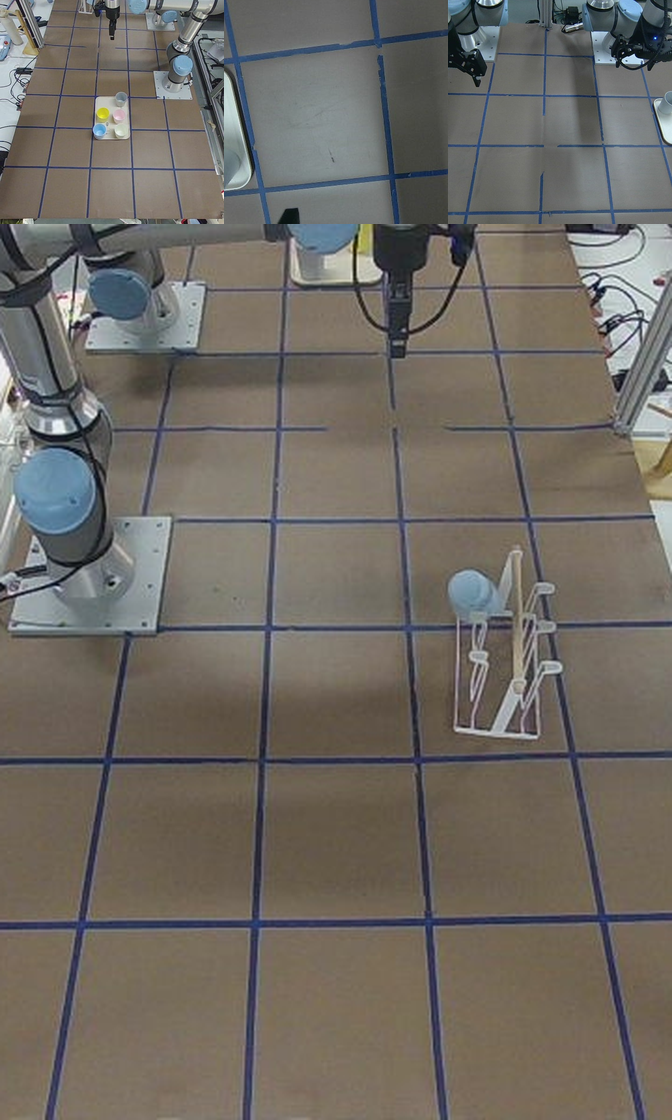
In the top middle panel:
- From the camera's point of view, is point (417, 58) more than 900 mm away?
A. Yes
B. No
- B.
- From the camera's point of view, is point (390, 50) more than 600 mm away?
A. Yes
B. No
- B.
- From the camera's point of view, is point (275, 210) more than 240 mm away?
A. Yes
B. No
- A.
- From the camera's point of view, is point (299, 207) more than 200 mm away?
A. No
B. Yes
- B.
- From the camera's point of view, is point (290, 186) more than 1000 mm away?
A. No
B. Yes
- A.
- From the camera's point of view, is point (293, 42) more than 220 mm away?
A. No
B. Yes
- B.
